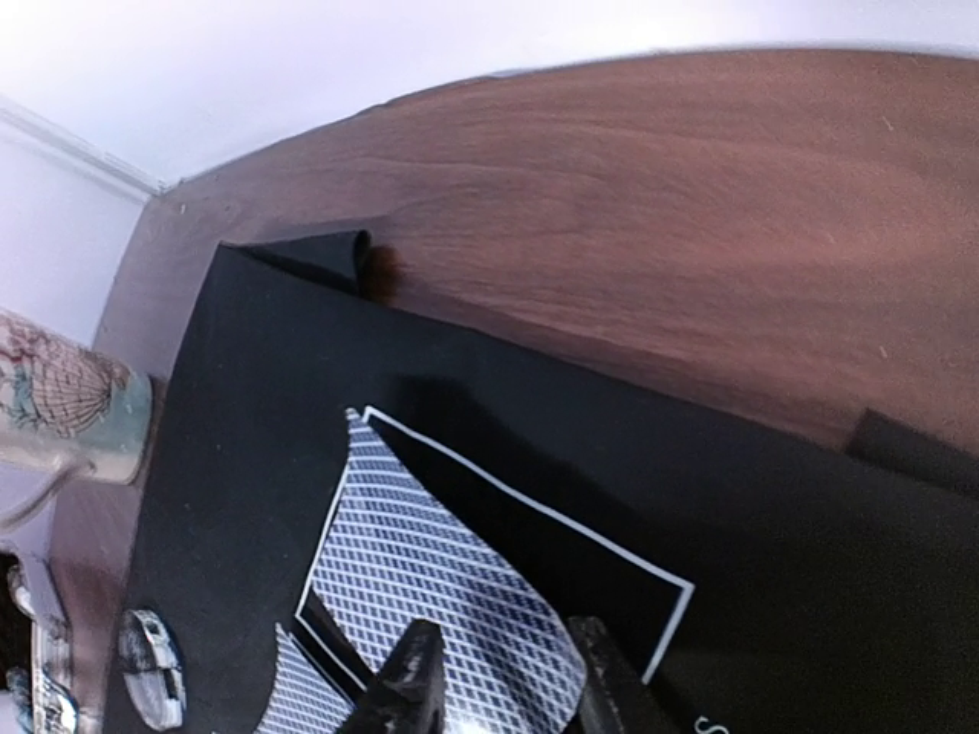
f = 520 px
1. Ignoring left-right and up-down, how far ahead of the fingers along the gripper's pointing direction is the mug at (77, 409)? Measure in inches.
approximately 5.2 in
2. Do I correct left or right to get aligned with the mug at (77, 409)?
left
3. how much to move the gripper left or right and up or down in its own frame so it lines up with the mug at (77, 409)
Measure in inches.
left by 9.2 in and down by 1.0 in
